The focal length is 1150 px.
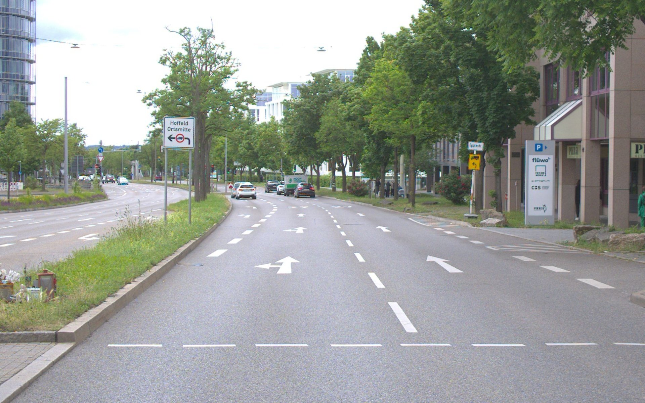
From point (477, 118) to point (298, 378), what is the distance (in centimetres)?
4206

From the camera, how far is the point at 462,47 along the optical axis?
46.2m

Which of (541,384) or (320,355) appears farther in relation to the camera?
(320,355)

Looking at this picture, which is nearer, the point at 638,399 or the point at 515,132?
the point at 638,399

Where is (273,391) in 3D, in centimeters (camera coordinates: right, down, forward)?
(-34, 142, 848)

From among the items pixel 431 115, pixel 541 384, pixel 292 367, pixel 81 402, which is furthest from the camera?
pixel 431 115

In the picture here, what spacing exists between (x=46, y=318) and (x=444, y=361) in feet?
12.9

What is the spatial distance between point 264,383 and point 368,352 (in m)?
1.94

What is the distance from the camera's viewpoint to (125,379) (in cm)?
886

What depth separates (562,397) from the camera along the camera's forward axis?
839 cm

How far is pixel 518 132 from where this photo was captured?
46528mm

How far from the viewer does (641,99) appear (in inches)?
1488

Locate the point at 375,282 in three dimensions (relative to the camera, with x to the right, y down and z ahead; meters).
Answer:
(0.89, 1.36, 18.44)

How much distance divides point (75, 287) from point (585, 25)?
14.4 meters

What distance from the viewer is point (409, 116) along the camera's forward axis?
60718 mm

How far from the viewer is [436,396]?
8296 mm

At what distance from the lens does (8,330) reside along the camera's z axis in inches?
423

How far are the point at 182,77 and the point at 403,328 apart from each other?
60.3 metres

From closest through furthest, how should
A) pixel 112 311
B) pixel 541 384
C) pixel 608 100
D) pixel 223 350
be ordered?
pixel 541 384 → pixel 223 350 → pixel 112 311 → pixel 608 100

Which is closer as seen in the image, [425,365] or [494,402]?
[494,402]

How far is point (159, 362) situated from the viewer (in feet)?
32.0

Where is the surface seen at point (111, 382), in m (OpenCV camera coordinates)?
(-1.60, 1.40, 8.78)

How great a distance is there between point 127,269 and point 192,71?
52973 millimetres
